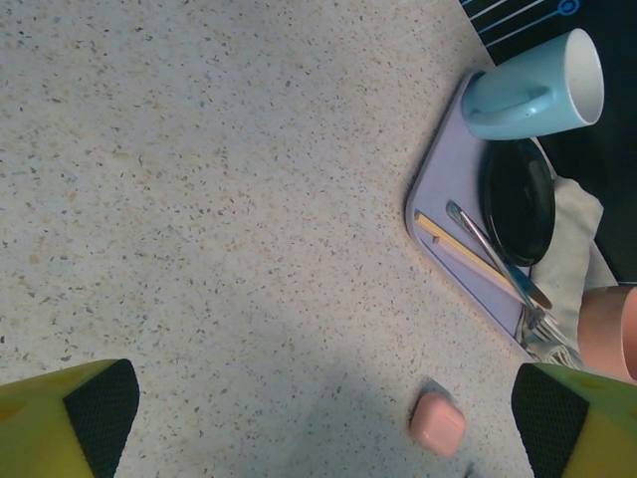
gripper opening for the mug (mm) ... 78
more distant: the black plate or the tray ... black plate
the black plate seen at (518, 199) ↔ the pink case seen at (438, 423) distance (mm) ... 262
